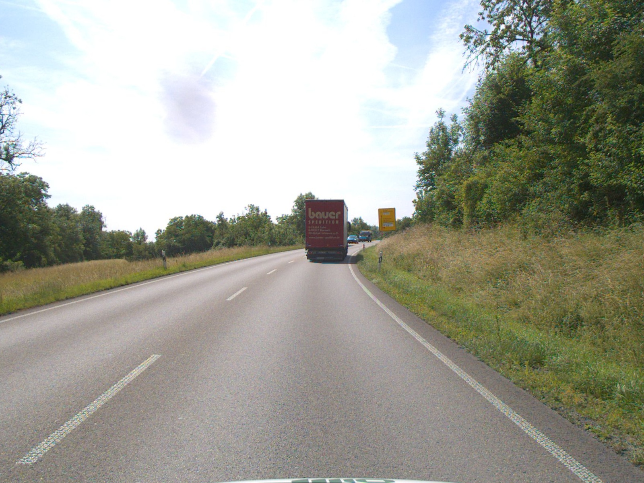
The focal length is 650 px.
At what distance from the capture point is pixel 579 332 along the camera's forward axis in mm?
10863

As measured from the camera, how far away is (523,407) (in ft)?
20.4

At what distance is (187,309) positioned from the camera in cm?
1403

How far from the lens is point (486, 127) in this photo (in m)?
31.0

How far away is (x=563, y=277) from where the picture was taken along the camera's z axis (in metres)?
14.1

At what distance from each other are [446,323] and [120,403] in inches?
289

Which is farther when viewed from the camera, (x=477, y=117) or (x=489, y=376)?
(x=477, y=117)

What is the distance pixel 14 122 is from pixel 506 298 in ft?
200

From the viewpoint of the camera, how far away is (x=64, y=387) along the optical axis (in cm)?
660

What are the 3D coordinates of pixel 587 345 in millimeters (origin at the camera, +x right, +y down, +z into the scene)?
(4004, 1495, 9922)

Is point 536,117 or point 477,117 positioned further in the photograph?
point 477,117

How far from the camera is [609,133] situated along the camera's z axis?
1649 centimetres

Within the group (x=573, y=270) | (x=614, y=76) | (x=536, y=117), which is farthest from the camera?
(x=536, y=117)

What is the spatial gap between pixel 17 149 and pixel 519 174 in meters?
54.5

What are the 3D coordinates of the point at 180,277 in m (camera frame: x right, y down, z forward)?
(-5.62, 1.38, 25.63)

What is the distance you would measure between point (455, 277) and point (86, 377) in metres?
14.5

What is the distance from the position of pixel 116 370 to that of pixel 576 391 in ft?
16.6

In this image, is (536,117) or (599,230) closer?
(599,230)

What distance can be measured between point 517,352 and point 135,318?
708cm

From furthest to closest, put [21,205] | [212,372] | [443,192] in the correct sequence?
[21,205], [443,192], [212,372]

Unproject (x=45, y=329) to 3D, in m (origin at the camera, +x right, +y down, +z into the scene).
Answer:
(-4.70, 1.43, 10.95)

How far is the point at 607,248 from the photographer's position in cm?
1433

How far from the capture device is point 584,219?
18376 millimetres
